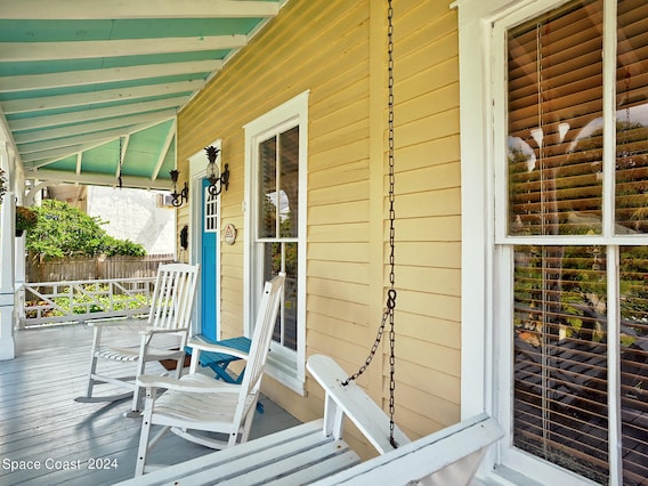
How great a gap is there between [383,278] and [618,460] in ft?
3.53

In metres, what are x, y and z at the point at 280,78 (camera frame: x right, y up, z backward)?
(-0.33, 1.24, -2.88)

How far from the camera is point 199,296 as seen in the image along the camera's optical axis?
15.1ft

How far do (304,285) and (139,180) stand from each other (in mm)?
5801

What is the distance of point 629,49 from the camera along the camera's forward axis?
3.76ft

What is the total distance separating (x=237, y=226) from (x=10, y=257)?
9.15 feet

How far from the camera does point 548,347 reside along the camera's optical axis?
132 centimetres

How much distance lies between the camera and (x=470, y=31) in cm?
150

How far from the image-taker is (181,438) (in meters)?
2.37

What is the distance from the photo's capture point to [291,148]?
2.83m

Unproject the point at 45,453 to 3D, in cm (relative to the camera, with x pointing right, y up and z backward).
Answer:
(-161, -121, -218)

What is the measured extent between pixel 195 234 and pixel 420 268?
3.58 meters

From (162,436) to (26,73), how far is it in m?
2.84

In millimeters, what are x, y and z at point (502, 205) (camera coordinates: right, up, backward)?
(665, 138, -1430)

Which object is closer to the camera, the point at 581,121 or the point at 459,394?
the point at 581,121

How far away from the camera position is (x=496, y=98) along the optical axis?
144cm

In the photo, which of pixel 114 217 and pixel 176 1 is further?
pixel 114 217

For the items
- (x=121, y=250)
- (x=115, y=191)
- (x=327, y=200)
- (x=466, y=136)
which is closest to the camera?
(x=466, y=136)

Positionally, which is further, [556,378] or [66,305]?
[66,305]

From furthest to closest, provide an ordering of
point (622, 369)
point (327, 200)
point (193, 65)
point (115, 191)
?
1. point (115, 191)
2. point (193, 65)
3. point (327, 200)
4. point (622, 369)

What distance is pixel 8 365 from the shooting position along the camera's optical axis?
3.82m

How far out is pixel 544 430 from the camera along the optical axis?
1.32 m

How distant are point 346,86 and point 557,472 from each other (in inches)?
79.9
